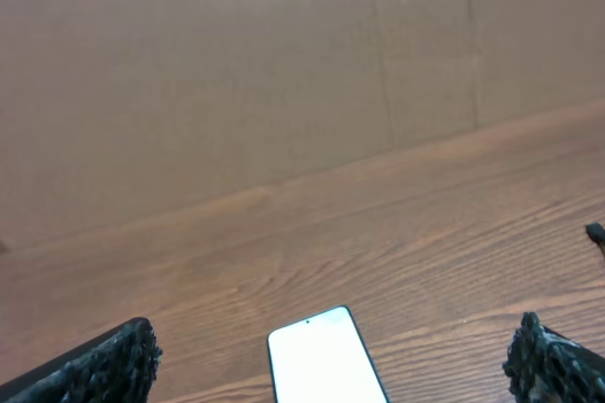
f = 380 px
Determine the lateral and vertical displacement of the end effector required to align it with the phone at pixel (x=324, y=374) in the tool frame.
[A] 1.1 centimetres to the left, 16.3 centimetres up
[B] 1.1 centimetres to the left, 16.3 centimetres down
Answer: [B]
Is the gripper going to be short of the phone at pixel (x=324, y=374) even after moving 5.6 centimetres in the direction it points?
[A] No
[B] Yes
Answer: [B]
